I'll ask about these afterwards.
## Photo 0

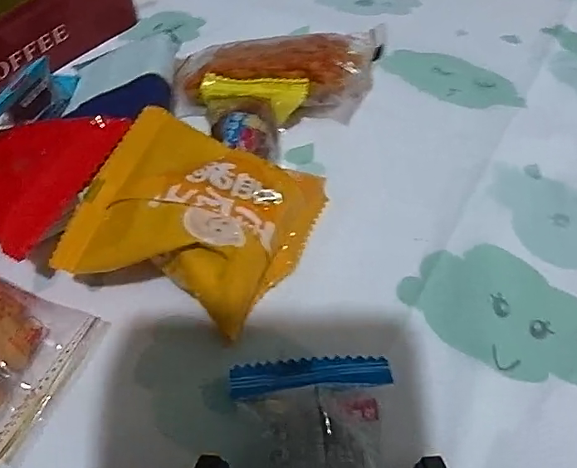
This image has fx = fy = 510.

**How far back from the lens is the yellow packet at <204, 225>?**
13.9 centimeters

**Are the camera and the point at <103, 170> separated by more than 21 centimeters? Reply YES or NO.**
NO

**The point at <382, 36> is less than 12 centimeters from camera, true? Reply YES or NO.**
NO

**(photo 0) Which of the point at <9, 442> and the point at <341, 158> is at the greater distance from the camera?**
The point at <341, 158>

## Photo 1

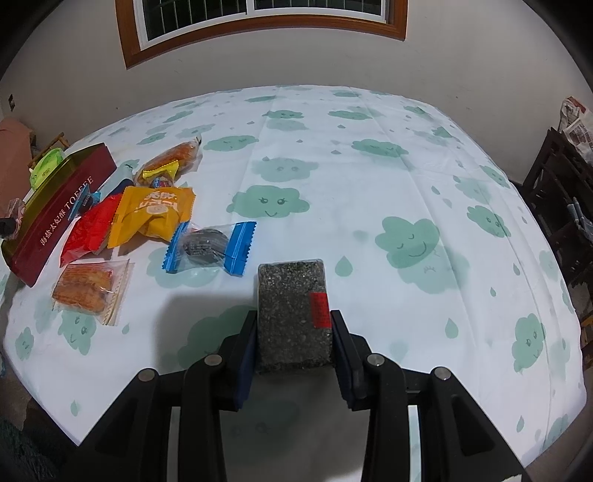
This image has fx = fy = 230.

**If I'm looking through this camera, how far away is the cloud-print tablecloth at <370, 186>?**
20.0 centimeters

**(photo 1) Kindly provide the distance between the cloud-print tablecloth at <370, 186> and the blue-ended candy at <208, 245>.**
15.4 centimeters

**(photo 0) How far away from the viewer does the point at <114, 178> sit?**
16.3 centimeters

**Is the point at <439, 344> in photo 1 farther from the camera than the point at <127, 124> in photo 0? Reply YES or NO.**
NO

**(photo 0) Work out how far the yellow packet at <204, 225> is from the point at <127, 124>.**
6.4 centimeters

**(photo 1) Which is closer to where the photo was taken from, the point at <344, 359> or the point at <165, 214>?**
The point at <344, 359>

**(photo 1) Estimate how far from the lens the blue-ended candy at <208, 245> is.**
13.9 centimeters

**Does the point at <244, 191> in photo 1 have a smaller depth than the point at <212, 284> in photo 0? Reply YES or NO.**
NO

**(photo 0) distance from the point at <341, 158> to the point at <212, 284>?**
8.4 centimeters

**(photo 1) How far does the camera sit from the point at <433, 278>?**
14.2 centimeters

